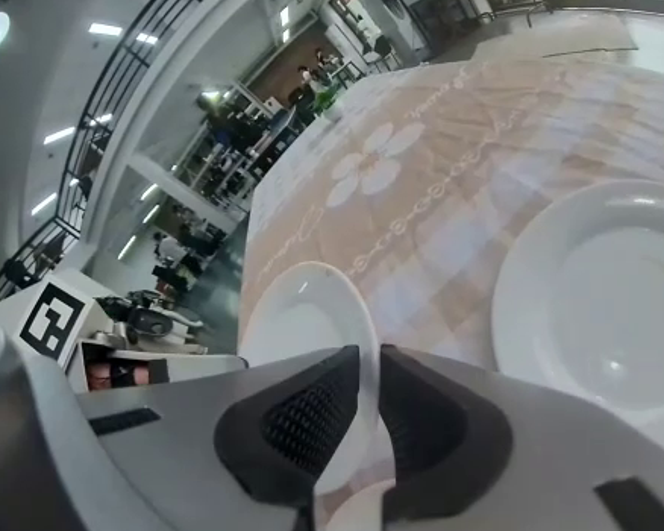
Query: Quick one: the spot at column 520, row 217 or the spot at column 396, row 134, which is farther out from the camera?
Result: the spot at column 396, row 134
Query: Quick one: the spot at column 508, row 263 or the spot at column 422, row 319, which is farther out from the camera?
Result: the spot at column 422, row 319
Query: Quick one: the spot at column 449, row 314 or the spot at column 494, row 366, which is farther out from the camera?
Result: the spot at column 449, row 314
Query: Give the depth of the spot at column 278, row 254 relative to the camera. I need it in inches.
Result: 14.9 in
Query: Distance between the spot at column 396, row 134 and the spot at column 422, row 319 please
I need it in inches.
Result: 10.8 in
